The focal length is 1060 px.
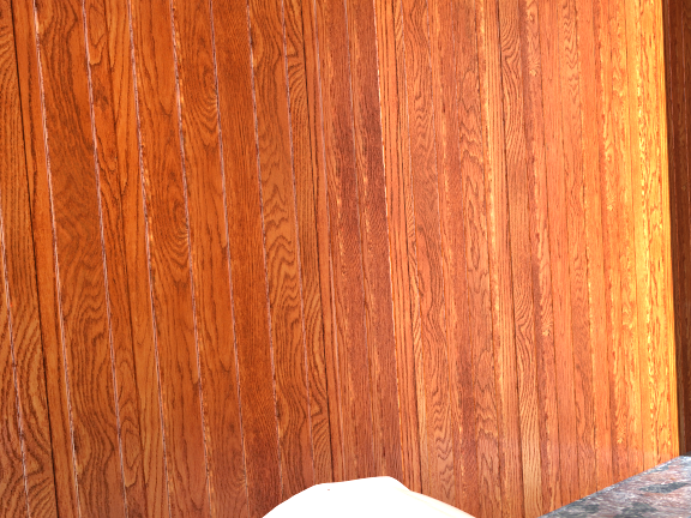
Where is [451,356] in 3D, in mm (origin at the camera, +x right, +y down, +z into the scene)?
(314, 290, 3157)

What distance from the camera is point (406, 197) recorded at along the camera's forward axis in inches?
119

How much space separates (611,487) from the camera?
382cm

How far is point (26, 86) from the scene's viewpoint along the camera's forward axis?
2126 mm

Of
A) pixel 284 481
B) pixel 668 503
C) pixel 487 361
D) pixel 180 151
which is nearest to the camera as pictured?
pixel 180 151

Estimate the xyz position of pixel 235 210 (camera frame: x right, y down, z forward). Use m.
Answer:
(-0.26, -0.11, 2.53)

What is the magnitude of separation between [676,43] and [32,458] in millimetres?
3180

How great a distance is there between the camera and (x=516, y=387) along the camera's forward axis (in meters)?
3.41

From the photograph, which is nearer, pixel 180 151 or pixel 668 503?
pixel 180 151

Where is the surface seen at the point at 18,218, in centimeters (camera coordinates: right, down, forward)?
(-65, -8, 210)

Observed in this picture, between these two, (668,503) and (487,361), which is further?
(668,503)

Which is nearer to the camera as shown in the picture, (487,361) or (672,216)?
(487,361)

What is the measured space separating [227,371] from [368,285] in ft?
1.82

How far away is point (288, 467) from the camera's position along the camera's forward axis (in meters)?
2.63

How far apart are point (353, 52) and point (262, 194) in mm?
524

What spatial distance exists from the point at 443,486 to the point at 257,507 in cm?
75

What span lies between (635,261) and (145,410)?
231 centimetres

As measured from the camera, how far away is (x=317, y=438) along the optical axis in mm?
2716

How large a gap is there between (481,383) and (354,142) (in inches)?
35.1

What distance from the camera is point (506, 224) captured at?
3393mm

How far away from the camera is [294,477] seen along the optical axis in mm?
2649

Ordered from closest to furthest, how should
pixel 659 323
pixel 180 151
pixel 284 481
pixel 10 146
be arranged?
pixel 10 146, pixel 180 151, pixel 284 481, pixel 659 323

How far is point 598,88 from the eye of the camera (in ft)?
12.6
